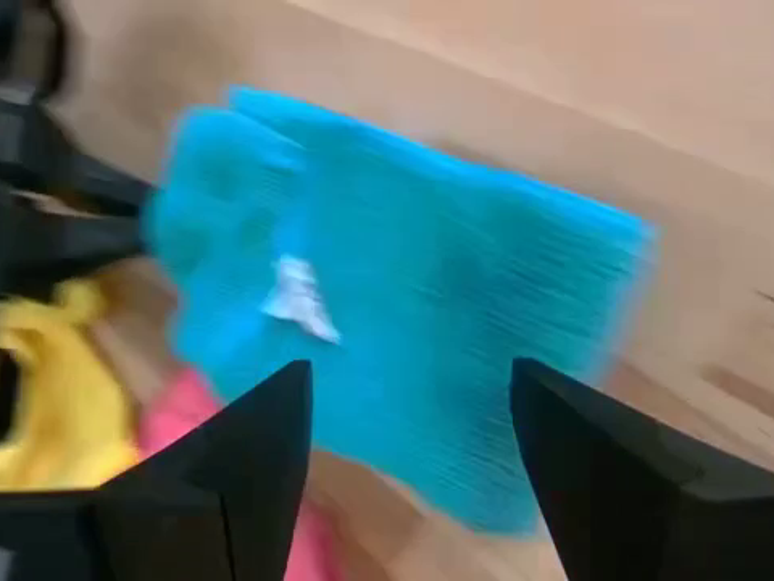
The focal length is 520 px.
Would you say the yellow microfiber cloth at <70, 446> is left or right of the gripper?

left

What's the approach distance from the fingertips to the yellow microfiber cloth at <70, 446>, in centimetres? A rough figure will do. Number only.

14

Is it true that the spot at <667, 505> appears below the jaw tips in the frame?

yes

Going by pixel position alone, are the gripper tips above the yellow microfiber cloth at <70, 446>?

yes

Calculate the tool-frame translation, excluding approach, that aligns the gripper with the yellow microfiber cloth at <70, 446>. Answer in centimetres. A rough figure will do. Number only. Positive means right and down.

[-17, 12]

